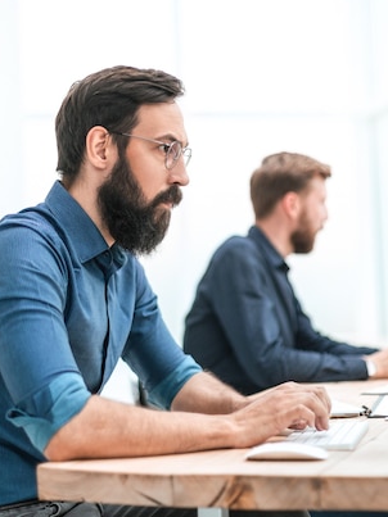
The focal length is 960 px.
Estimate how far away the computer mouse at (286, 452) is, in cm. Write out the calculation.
Opposite edges: (246, 454), (328, 454)
Physical size ≈ 11.6 cm
Size in the image = 328 - 246 = 82 px
Depth = focal length · physical size / size in the image = 960 · 11.6 / 82 = 135.8 cm
